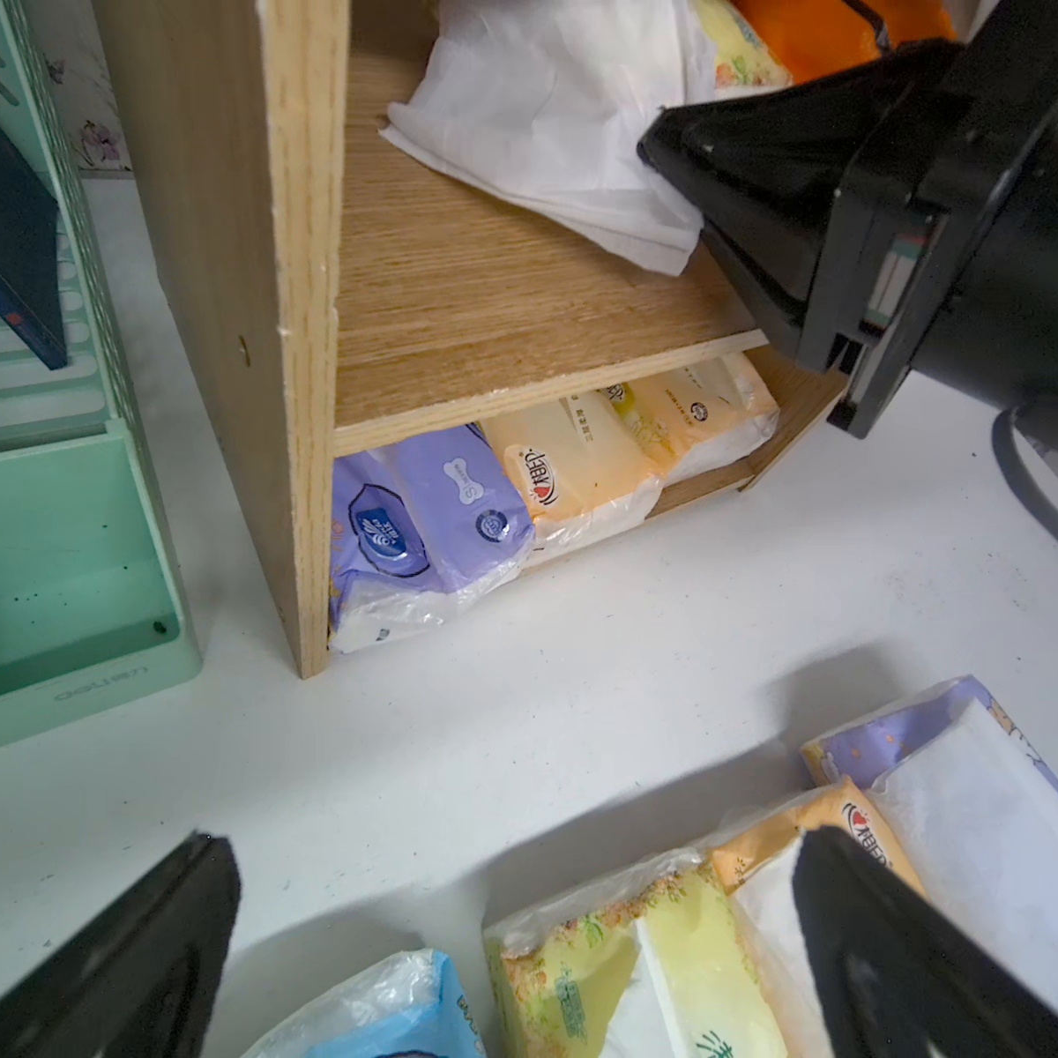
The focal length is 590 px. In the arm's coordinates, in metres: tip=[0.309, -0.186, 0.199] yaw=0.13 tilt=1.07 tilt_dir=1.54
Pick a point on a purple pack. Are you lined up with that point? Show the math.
Purple pack: pixel (857, 751)
Where the gripper would land if lowered vertically: (392, 906)
Gap right in the picture ≈ 0.217 m
Gap up in the picture ≈ 0.061 m
Picture right, in the arm's axes = (cos(yaw), sin(yaw)) = (cos(0.13), sin(0.13)) = (0.992, 0.130)
Picture up, in the arm's axes = (-sin(yaw), cos(yaw)) = (-0.130, 0.992)
Move = gap right × picture right + gap up × picture up = 0.217 × (0.992, 0.130) + 0.061 × (-0.130, 0.992) = (0.207, 0.089) m
New position = tip + move = (0.309, -0.186) + (0.207, 0.089) = (0.516, -0.097) m
Distance to move = √(0.207² + 0.089²) = 0.225 m
Lined up (within 0.02 m)? 0.225 ≥ 0.02, so no
